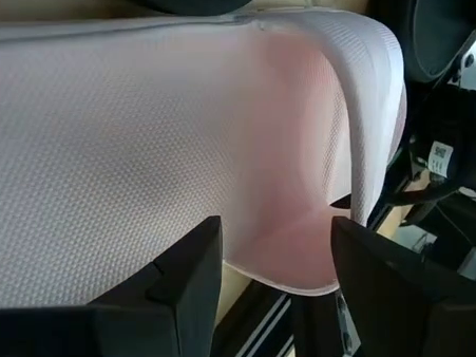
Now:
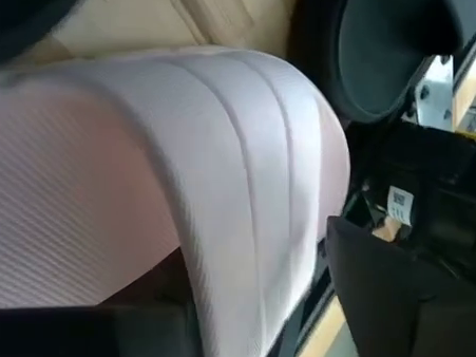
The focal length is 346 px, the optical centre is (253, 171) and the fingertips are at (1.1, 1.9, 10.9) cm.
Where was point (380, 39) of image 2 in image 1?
[443, 8]
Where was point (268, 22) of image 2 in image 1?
out of view
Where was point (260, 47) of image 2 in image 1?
[351, 9]
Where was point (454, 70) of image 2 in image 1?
out of view
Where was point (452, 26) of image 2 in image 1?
out of view
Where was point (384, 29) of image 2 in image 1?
out of view
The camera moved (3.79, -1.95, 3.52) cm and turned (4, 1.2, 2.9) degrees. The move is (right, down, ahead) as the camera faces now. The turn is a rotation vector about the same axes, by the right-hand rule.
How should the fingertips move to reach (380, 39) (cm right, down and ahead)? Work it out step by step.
Match in image 1: (443, 8)
Lens distortion: small
With the camera's turn undone = (443, 8) rotated by (-4, -1.2, -2.9) degrees = (421, 29)
Disparity in x = 421 − 380 = 41 px
Pixels from centre = 421 − 253 = 168 px
Depth = (focal length × move right − pixels from centre × move ahead) / disparity = (346 × 3.79 − 168 × 3.52) / 41 = (1311.34 − 591.36) / 41 = 719.98 / 41 = 17.6 cm
Right of the camera = (x − centre x) × depth / focal length = (380 − 253) × 17.6 / 346 = 6.5 cm
Down from the camera = (y − centre y) × depth / focal length = (39 − 171) × 17.6 / 346 = -6.7 cm
From the fingertips = (right, down, depth) − fingertips = (6.5, -6.7, 17.6) − (1.1, 1.9, 10.9) = (5.4, -8.6, 6.7) cm
Would closing now pinch that exact spot? no
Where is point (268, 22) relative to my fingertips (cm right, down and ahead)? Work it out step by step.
Match in image 1: out of view, so can't triangulate
Estimated depth ≈ 14.2 cm
Right of the camera = (x − centre x) × depth / focal length = (268 − 253) × 14.2 / 346 = 0.6 cm
Down from the camera = (y − centre y) × depth / focal length = (22 − 171) × 14.2 / 346 = -6.1 cm
From the fingertips = (right, down, depth) − fingertips = (0.6, -6.1, 14.2) − (1.1, 1.9, 10.9) = (-0.5, -8.0, 3.3) cm
Would closing now pinch that exact spot? no
